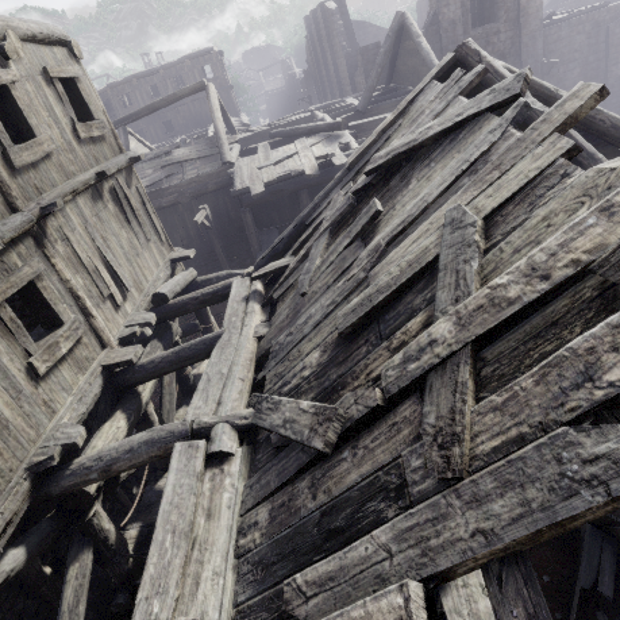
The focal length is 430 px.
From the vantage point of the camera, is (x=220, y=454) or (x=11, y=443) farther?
(x=11, y=443)

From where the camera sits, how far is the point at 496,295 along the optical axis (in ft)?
9.92

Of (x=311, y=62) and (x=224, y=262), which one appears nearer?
(x=224, y=262)

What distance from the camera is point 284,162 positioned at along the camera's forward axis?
1607 centimetres

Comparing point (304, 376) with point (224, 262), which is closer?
point (304, 376)

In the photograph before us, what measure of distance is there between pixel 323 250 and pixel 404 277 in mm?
2702

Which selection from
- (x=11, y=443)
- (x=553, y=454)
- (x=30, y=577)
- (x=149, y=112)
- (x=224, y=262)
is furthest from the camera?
(x=149, y=112)

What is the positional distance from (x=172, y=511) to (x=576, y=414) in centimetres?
378

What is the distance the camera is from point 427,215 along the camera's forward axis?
466 centimetres

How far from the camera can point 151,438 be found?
545 cm

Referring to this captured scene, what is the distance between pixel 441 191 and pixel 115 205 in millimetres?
7591

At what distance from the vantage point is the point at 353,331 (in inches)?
175

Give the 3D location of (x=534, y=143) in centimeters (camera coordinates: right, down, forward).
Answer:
(190, -143, 381)

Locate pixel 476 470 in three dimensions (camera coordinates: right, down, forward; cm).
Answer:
(90, 88, 249)

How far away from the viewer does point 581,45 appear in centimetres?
2714

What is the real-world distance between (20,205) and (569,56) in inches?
1273

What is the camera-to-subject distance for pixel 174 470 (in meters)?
4.81

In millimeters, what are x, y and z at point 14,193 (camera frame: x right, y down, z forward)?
(-4712, -1849, 6488)

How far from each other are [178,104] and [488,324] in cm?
3661

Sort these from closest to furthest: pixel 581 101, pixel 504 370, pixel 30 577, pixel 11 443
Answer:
pixel 504 370 → pixel 581 101 → pixel 11 443 → pixel 30 577

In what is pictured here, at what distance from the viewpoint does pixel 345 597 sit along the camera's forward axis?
2720 millimetres

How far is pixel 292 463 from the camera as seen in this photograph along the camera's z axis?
3951mm

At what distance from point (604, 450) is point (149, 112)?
73.6 feet
